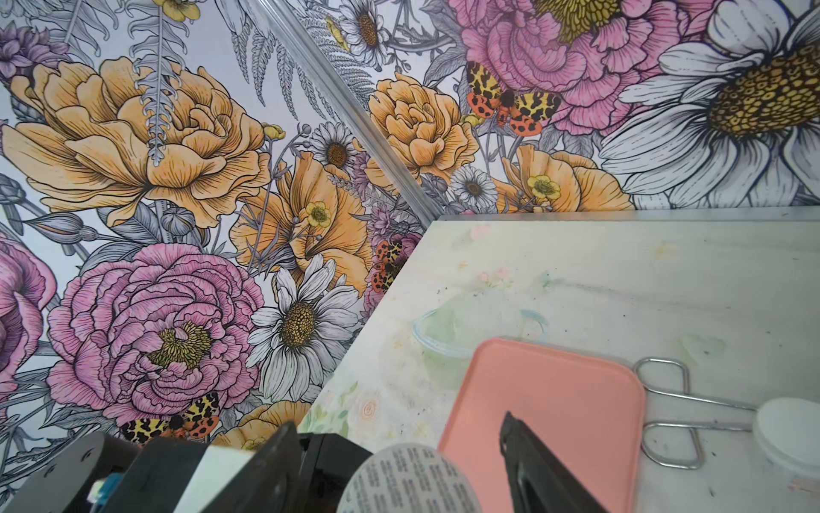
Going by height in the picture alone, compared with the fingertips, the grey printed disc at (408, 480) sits lower.
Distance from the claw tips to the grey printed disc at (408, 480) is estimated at 1.8cm.
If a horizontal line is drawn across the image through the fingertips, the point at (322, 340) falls above it.
